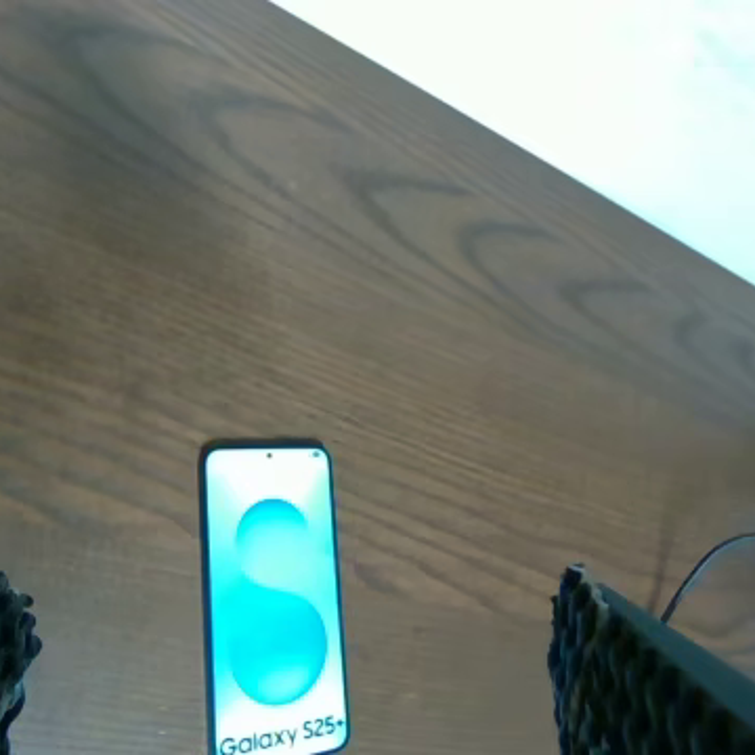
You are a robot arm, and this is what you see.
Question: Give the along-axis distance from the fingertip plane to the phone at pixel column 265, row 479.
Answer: 22.8 cm or so.

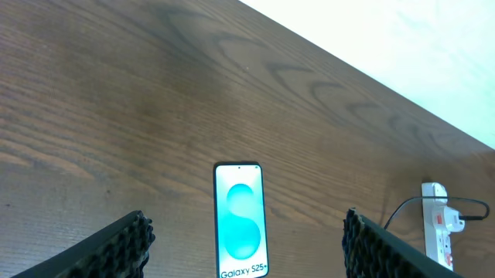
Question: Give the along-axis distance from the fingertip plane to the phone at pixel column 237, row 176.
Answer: 22.8 cm or so.

